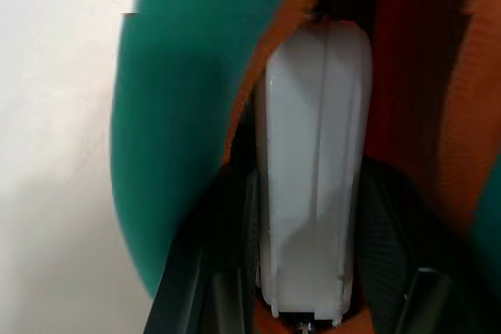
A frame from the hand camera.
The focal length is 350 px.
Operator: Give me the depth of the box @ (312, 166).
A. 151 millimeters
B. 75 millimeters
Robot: B.
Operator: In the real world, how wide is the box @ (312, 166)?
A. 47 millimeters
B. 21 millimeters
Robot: B.
